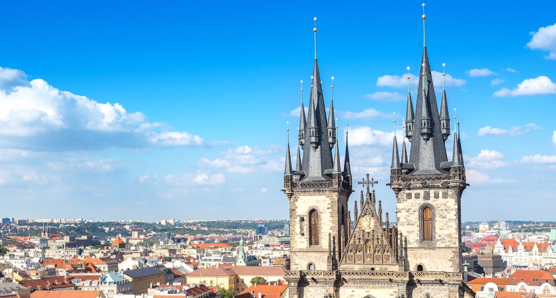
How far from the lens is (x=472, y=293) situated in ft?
215

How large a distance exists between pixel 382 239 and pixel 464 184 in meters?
7.97

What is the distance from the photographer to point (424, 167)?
66625 mm

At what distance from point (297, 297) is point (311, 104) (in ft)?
54.1

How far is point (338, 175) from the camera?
6869 centimetres

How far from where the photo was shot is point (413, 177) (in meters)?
66.4

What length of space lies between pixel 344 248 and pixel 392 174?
7432mm

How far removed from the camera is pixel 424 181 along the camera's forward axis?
6606 cm

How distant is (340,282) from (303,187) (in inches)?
332

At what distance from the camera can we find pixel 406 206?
66.4 m

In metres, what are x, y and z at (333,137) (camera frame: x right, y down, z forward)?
(4.75, -1.01, 70.75)

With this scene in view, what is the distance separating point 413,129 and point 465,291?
13693 mm

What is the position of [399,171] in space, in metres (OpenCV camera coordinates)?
(9.80, 1.78, 66.88)

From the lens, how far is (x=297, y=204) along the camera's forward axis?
70125 mm

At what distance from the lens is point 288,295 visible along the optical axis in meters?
69.2

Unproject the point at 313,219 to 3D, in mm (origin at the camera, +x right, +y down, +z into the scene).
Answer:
(2953, 5983, 69812)

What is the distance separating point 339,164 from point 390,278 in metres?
10.2

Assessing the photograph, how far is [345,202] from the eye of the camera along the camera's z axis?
71000 mm
